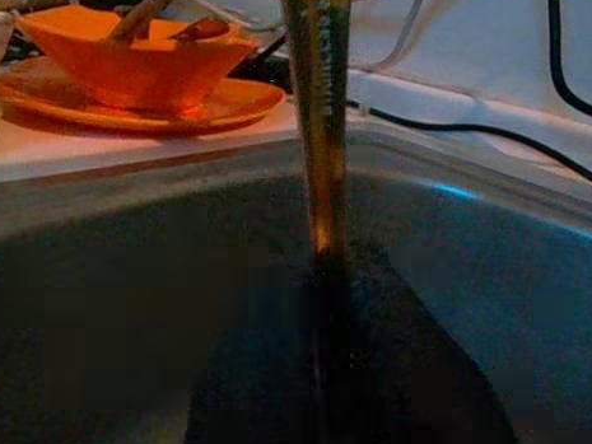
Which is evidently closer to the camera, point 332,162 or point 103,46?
point 332,162

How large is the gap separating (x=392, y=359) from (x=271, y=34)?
0.519m

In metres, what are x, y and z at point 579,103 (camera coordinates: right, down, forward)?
(0.168, -0.070, 0.304)

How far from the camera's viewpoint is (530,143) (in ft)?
1.241

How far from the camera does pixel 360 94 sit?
481mm

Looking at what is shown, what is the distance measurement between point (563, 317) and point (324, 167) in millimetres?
272

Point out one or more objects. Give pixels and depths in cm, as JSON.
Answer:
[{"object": "upright brown chopstick", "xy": [315, 74], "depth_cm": 7.4}]

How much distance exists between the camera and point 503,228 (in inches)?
12.31

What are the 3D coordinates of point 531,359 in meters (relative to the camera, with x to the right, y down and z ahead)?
(0.142, 0.083, 0.312)

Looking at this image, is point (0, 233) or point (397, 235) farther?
point (397, 235)

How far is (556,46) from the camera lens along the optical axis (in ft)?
0.992

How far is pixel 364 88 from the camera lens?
47.9 cm

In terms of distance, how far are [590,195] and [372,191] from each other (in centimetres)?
14.1

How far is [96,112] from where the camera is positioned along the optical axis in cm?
37.0

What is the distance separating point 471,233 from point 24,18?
31.8 centimetres

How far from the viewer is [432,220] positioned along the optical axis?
0.336 metres

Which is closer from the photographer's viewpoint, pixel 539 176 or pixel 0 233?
pixel 0 233

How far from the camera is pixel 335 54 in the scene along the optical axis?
74 mm
